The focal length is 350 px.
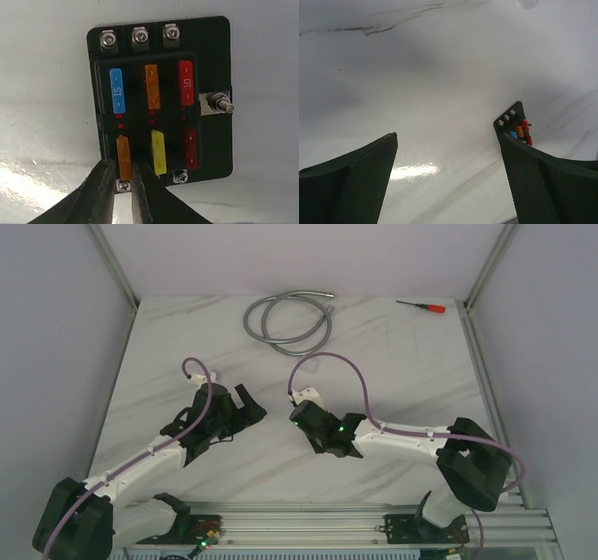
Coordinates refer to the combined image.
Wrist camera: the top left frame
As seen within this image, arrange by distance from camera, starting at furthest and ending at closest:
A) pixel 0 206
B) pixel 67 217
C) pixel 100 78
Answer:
pixel 0 206
pixel 100 78
pixel 67 217

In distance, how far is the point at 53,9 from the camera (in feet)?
0.520

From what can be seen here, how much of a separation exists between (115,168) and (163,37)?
0.213 ft

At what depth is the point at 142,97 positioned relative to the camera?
15.6 centimetres

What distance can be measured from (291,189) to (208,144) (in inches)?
2.49

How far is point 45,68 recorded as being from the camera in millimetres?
163

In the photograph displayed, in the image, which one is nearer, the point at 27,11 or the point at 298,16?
the point at 27,11

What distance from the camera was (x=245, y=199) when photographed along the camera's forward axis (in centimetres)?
19.8

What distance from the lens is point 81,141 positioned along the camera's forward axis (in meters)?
0.174

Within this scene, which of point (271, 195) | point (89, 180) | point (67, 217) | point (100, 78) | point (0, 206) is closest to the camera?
point (67, 217)

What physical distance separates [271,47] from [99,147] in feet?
0.334

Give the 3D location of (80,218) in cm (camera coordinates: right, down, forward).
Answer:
(-1.7, 2.6, 8.1)

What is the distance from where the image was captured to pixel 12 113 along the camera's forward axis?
0.540ft

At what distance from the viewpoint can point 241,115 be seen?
186mm

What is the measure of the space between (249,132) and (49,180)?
10.9 cm

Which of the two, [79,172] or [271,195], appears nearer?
[79,172]

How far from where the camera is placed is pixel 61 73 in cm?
16.5

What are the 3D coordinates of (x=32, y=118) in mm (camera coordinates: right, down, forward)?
(-58, 3, 167)

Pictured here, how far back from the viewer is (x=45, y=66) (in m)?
0.163

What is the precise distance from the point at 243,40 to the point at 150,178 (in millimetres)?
96

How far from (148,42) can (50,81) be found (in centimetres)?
5.0

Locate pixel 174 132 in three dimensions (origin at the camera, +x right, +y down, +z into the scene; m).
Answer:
(0.012, 0.010, 0.163)
